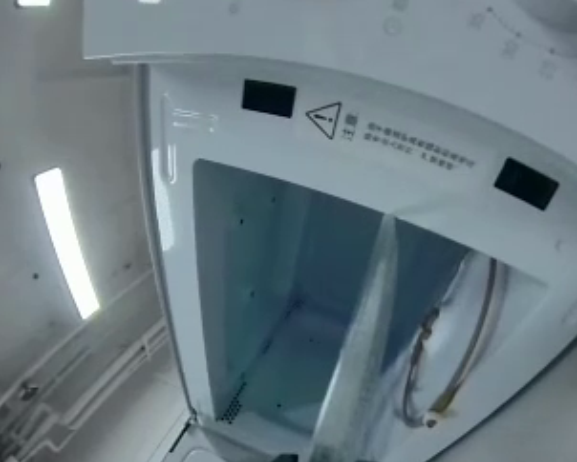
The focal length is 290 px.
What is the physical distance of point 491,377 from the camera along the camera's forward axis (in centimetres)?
12.2

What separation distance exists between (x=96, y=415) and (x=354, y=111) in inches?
139.83

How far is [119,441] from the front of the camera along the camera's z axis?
211.9 centimetres

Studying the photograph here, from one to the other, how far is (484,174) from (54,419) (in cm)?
300.6

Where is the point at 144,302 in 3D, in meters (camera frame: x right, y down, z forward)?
(-1.822, 0.813, 3.376)

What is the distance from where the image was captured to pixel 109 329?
9.310ft

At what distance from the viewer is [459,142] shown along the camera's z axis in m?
0.087

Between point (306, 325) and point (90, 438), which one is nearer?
point (306, 325)

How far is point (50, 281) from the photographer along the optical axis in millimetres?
2370

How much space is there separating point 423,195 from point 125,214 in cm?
362.6

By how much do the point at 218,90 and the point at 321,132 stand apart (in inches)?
1.62

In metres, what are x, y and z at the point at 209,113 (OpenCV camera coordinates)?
(-0.030, -0.046, 0.114)

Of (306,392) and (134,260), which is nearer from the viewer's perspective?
(306,392)

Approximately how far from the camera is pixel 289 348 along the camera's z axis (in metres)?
0.386

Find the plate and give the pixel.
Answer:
(344, 392)

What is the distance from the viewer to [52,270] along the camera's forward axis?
2382mm

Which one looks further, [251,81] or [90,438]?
[90,438]

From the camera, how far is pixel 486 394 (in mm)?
128
